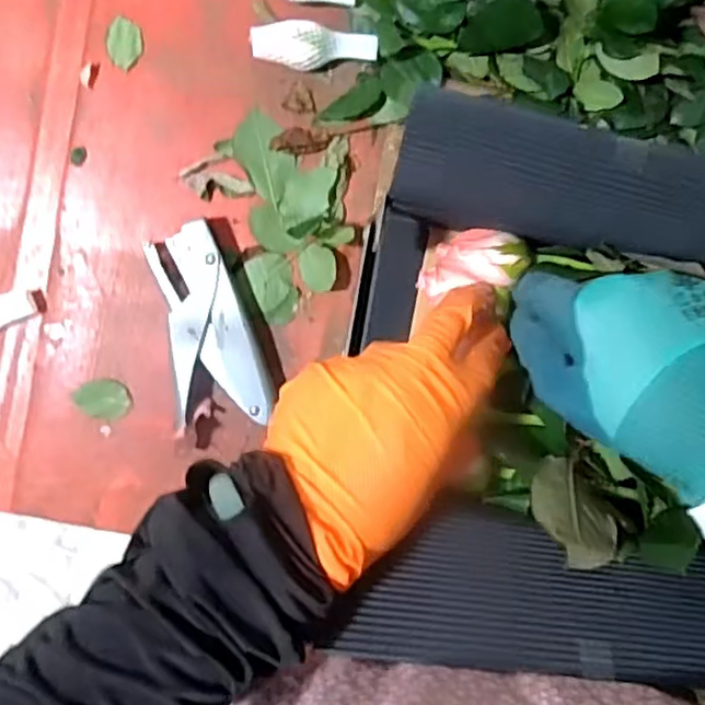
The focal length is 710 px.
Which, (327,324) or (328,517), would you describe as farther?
(327,324)

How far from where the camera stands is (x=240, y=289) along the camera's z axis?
0.51 meters

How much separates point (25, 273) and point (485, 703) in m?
0.41

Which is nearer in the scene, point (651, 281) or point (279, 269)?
point (651, 281)

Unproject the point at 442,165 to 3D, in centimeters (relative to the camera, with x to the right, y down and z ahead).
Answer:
(4.3, -8.8, 32.4)

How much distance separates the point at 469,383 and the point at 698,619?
159 millimetres

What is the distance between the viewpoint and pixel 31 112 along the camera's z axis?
0.51m

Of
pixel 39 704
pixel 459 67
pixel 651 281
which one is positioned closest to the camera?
pixel 39 704

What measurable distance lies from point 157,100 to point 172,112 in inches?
0.54

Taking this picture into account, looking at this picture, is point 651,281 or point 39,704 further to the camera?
point 651,281

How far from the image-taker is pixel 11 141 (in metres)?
0.51

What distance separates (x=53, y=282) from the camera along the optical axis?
516 millimetres

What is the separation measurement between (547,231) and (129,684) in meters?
0.26

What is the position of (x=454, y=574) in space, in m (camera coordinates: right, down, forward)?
(0.049, 0.102, 0.337)

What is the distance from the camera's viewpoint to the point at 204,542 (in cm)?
28.3

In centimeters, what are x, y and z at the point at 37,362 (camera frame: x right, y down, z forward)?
(-22.0, 0.5, 52.4)

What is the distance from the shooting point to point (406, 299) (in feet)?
1.35

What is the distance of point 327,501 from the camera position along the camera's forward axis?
29.5cm

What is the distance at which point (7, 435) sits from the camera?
531 millimetres

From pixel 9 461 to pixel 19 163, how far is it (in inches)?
8.25

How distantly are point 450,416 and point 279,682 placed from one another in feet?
0.45

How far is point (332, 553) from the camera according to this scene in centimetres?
29.2

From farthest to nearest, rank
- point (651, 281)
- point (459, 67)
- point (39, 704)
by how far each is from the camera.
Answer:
1. point (459, 67)
2. point (651, 281)
3. point (39, 704)
